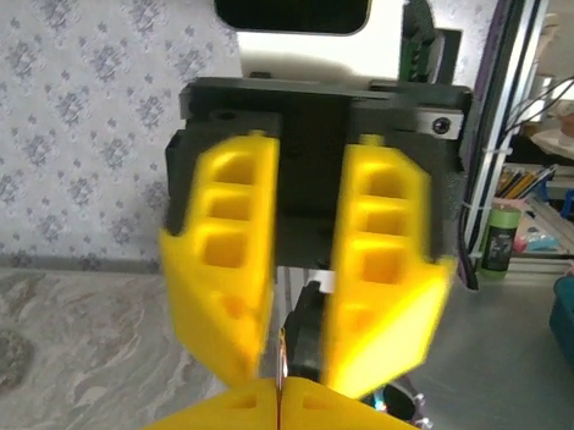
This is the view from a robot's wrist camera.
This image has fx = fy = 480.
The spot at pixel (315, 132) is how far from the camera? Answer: The spot at pixel (315, 132) sits about 15.1 centimetres away.
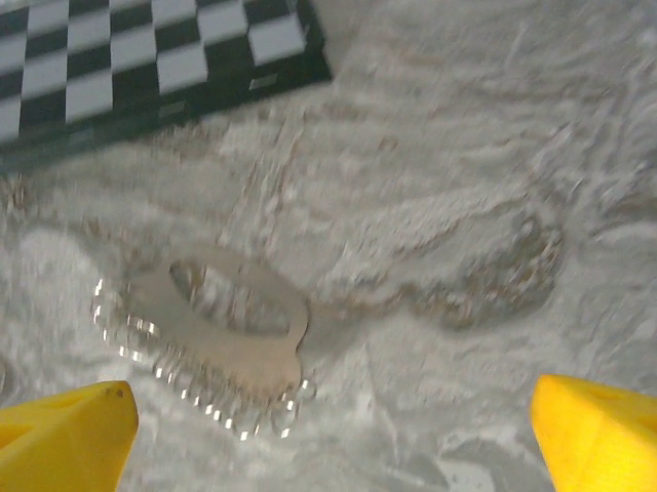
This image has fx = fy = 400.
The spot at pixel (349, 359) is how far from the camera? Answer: The spot at pixel (349, 359) sits about 25.7 centimetres away.
